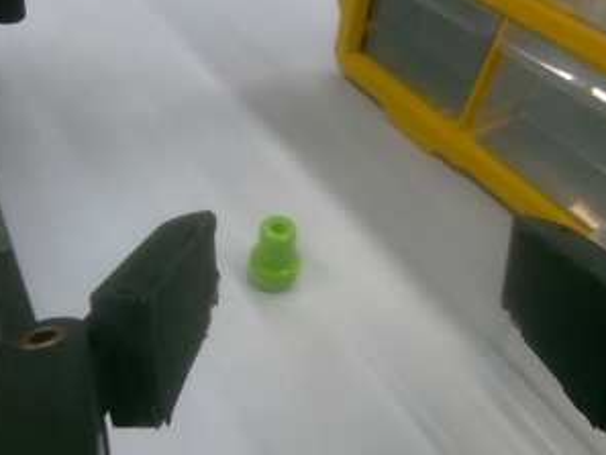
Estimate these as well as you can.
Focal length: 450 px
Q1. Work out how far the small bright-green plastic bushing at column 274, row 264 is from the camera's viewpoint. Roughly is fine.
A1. about 22 centimetres

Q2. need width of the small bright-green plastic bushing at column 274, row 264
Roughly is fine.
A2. about 2 centimetres

